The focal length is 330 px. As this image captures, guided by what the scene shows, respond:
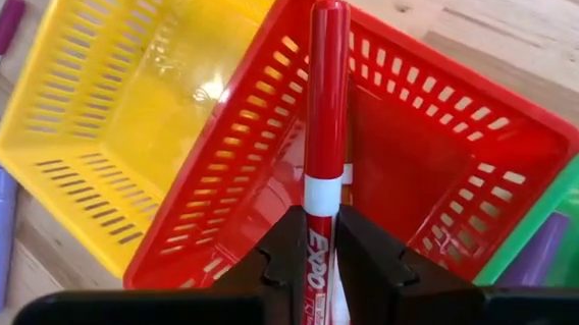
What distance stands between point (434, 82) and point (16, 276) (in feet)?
1.062

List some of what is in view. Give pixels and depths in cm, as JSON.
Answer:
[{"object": "red basket", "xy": [438, 74], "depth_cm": 11.1}, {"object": "red marker", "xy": [324, 130], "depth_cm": 8.7}]

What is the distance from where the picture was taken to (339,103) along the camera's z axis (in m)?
0.086

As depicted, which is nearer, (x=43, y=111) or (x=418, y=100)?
(x=418, y=100)

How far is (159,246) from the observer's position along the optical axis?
0.151 metres

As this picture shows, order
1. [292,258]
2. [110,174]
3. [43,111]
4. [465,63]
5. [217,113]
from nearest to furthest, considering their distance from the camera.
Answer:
[292,258], [217,113], [465,63], [43,111], [110,174]

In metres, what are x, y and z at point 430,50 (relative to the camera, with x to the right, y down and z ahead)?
(0.046, -0.037, 0.107)

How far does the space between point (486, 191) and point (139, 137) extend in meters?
0.196

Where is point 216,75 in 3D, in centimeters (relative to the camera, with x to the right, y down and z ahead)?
(-4.3, -5.1, 19.3)

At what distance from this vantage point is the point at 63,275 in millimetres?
242

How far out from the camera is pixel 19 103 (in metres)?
0.172

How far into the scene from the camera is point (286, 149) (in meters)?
0.180

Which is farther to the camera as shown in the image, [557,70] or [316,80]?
[557,70]

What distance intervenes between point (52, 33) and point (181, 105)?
0.072 metres

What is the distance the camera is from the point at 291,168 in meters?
0.180

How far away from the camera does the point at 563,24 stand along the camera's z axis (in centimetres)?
14.2

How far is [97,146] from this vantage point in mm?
217

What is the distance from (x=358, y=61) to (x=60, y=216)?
161mm
